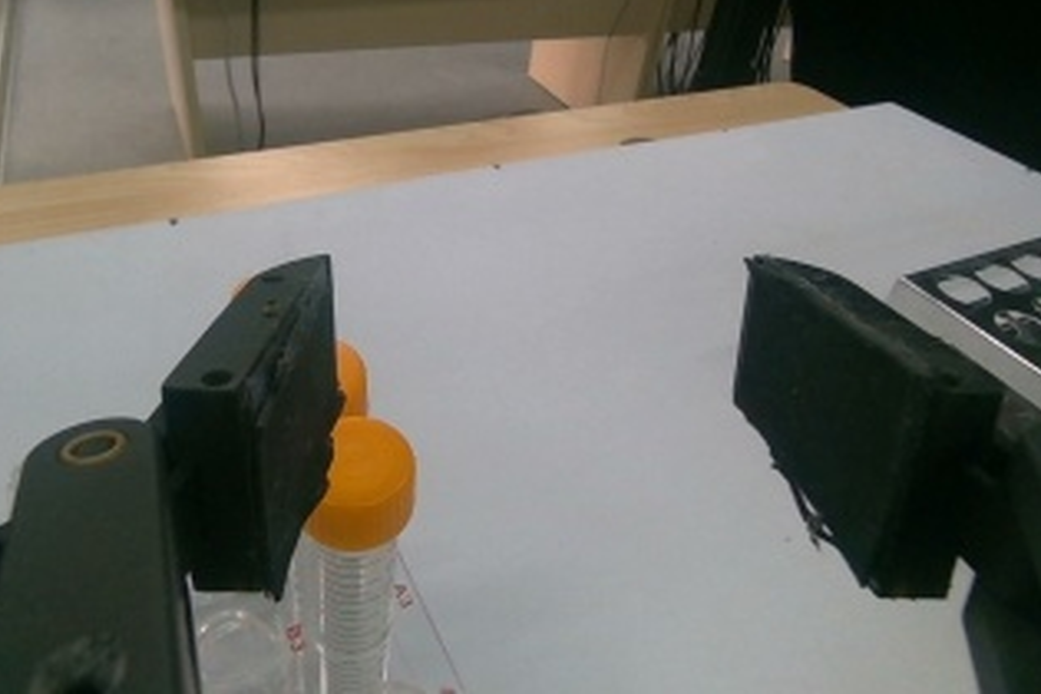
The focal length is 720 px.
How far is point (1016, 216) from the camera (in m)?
0.48
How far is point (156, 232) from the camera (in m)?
0.37
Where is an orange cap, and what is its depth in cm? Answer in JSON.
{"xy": [361, 517], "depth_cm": 11.6}
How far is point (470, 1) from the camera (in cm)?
157.9
